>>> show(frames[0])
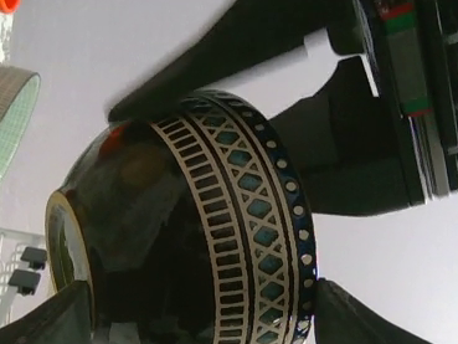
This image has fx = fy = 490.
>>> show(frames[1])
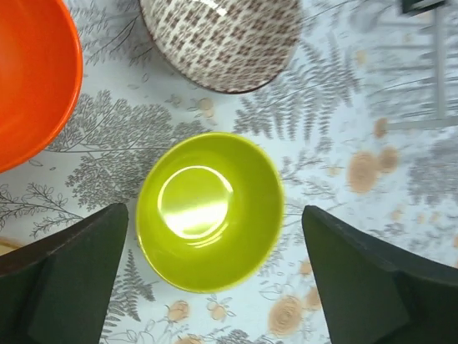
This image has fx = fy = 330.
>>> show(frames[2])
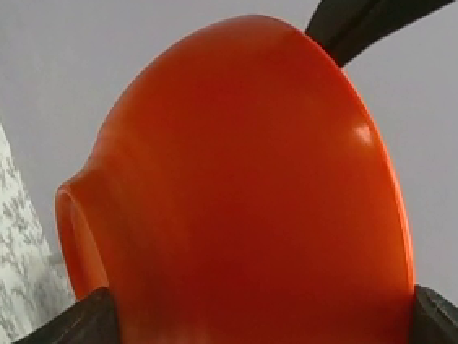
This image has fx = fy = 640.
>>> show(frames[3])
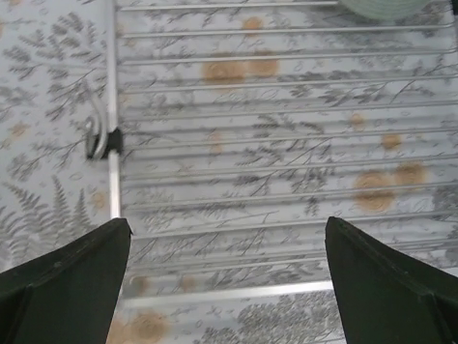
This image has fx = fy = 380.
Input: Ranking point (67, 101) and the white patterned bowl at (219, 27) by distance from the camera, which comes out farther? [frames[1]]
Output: The white patterned bowl at (219, 27).
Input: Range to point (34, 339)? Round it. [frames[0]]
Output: 9 centimetres.
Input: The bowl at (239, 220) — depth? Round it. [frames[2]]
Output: 13 centimetres.
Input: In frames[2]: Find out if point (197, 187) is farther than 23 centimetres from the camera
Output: Nope.
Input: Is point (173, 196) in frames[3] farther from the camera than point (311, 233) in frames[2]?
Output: Yep.
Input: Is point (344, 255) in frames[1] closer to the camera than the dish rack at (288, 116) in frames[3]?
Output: Yep.
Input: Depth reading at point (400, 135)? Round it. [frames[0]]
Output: 14 centimetres.
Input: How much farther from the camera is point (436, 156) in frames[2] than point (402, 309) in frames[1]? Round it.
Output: 59 centimetres.
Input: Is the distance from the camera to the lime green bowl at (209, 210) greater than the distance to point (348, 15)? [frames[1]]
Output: Nope.
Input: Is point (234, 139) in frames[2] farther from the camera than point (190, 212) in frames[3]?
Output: Nope.
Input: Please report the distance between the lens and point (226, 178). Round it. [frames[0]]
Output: 14 centimetres.
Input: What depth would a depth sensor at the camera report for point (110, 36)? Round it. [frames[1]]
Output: 23 centimetres.
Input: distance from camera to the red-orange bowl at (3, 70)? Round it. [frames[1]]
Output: 17 centimetres.
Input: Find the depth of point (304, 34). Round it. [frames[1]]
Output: 31 centimetres.
